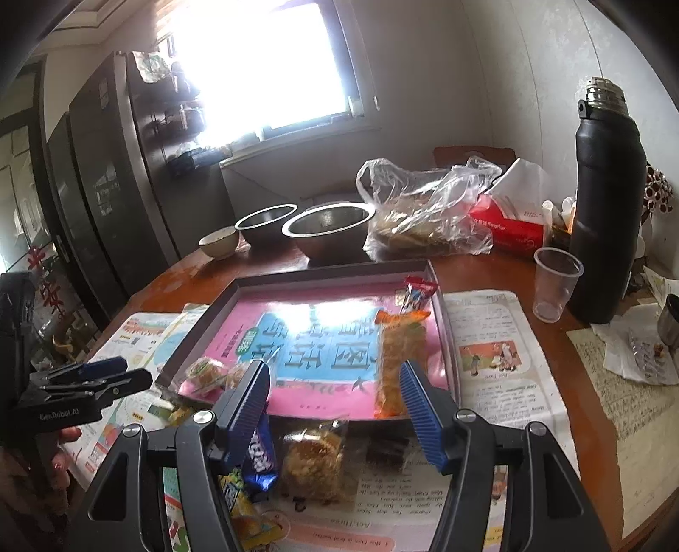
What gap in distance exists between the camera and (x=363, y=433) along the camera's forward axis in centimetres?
18.2

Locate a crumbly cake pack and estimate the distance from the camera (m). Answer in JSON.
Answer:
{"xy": [314, 461], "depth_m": 0.151}

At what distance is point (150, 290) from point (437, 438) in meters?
0.734

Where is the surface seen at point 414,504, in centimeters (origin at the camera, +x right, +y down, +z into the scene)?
(5.6, 14.7, 13.6)

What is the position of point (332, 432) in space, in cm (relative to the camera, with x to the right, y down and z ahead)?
(-0.3, 9.2, 16.1)

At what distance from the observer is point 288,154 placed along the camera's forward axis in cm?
122.9

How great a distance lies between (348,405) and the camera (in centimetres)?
21.2

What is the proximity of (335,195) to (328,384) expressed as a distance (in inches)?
48.70

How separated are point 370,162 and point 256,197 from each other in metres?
1.194

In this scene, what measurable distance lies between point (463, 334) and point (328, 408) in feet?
0.537

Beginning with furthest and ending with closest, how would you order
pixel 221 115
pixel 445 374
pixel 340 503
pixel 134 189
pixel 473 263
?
pixel 221 115 → pixel 134 189 → pixel 473 263 → pixel 445 374 → pixel 340 503

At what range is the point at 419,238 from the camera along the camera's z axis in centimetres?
41.3

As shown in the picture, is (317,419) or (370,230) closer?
(317,419)

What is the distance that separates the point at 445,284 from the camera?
343 mm

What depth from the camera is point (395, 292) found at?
13.08 inches

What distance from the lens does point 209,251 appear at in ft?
1.908

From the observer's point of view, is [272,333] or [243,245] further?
[243,245]

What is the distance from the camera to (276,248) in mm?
587
